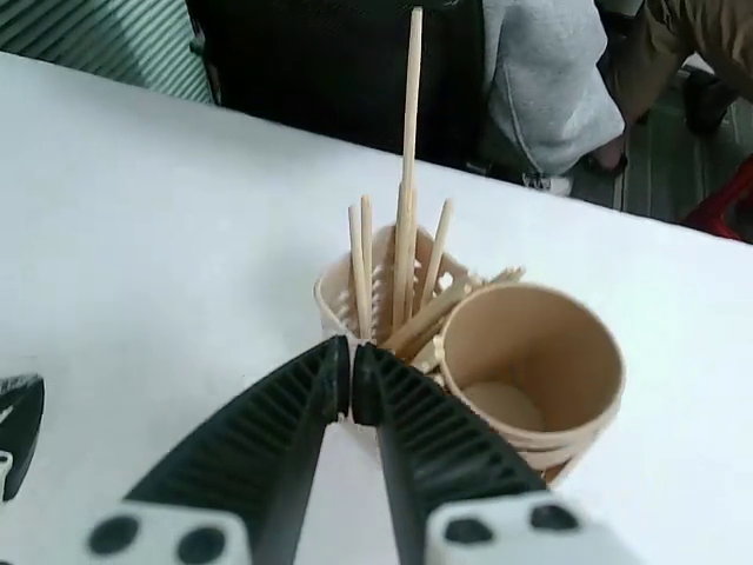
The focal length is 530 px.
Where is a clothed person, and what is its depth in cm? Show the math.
Location: (547, 70)
Endpoints: (489, 94), (599, 71)
Span in the image = sqrt((599 - 489)^2 + (94 - 71)^2) = 112 px
True span ≈ 10.8 cm
Distance from the camera = focal length * true span / span in the image = 530 * 10.8 / 112 = 51.1 cm
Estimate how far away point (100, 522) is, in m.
0.07
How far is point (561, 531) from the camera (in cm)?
7.4
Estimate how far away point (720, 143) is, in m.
1.65
